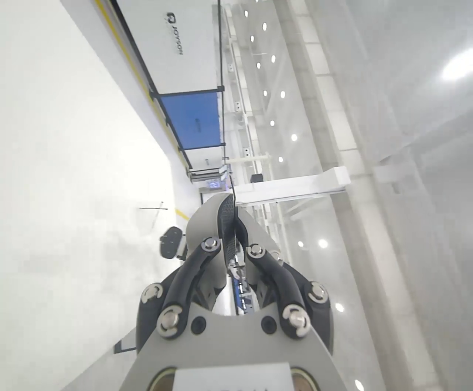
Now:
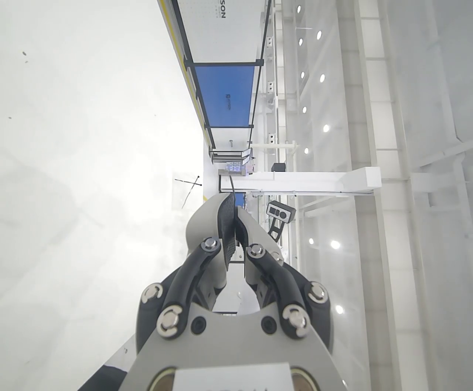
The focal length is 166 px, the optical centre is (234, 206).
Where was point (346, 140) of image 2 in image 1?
[312, 146]
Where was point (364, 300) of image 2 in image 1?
[358, 292]
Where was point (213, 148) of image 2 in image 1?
[190, 168]
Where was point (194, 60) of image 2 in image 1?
[159, 92]
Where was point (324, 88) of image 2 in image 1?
[286, 102]
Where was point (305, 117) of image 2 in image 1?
[274, 129]
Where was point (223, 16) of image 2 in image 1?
[180, 53]
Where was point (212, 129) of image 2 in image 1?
[186, 151]
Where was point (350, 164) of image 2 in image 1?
[321, 166]
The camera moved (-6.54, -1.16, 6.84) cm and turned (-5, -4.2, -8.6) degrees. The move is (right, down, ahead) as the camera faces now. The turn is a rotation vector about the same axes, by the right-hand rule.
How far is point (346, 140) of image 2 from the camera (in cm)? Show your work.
Same point in image 1: (312, 146)
Lens distortion: small
Without the rotation = (312, 146) rotated by (5, 4.2, 8.6) degrees = (340, 141)
Shift in x = 340 - 346 = -6 px, too small to triangulate
Depth ≈ 368.6 cm
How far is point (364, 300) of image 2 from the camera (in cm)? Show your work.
Same point in image 1: (358, 292)
Lens distortion: small
Without the rotation = (358, 292) rotated by (5, 4.2, 8.6) degrees = (358, 297)
Shift in x = 358 - 364 = -6 px, too small to triangulate
Depth ≈ 303.4 cm
